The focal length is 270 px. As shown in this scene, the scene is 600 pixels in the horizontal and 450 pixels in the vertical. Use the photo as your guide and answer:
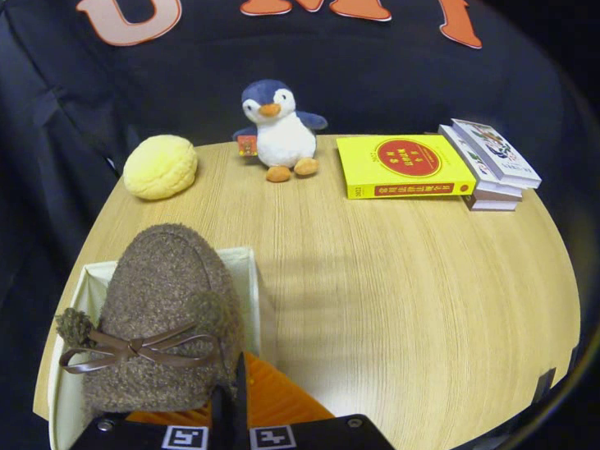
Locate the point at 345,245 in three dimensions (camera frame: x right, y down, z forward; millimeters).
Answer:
(76, 36, 434)

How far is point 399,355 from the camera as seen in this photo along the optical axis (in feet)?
1.012

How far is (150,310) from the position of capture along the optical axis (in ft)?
0.356

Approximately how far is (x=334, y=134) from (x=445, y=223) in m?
0.408

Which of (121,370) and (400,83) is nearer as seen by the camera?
(121,370)

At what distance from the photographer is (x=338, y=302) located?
0.366 meters

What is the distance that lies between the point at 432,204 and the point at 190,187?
504 millimetres

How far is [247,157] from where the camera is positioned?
23.91 inches

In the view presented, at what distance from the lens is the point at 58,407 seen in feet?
0.341

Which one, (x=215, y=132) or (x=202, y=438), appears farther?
(x=215, y=132)

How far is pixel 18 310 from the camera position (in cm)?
42.7

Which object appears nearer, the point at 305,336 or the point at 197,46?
the point at 305,336

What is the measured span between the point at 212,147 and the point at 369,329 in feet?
1.954

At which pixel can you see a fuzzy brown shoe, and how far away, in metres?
(162, 309), 0.110 metres

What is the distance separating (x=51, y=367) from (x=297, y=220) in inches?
21.52

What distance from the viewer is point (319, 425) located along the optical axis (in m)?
0.064

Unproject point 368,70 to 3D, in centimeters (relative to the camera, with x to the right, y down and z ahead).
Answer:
(19.9, -42.8, 54.2)

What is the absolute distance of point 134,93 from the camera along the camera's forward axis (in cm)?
63.3

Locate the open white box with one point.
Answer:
(254, 285)
